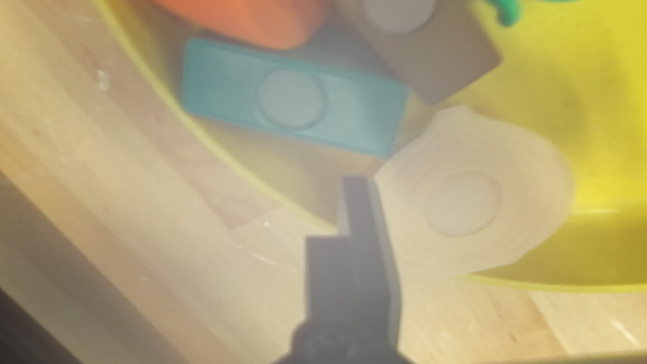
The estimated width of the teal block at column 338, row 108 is 21 mm.
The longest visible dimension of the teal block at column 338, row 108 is 51 mm.
